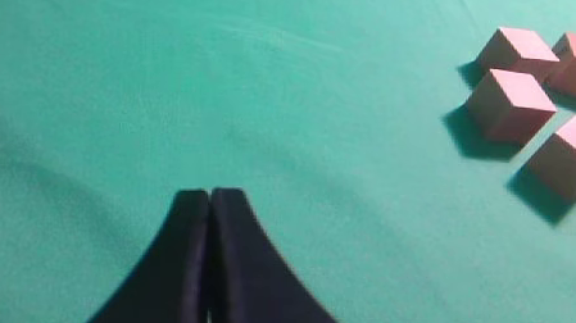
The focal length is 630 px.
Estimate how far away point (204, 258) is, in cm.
9.4
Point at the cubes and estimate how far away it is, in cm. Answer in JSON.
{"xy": [509, 103], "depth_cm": 33.2}
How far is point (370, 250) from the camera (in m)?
0.270
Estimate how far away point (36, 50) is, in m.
0.315
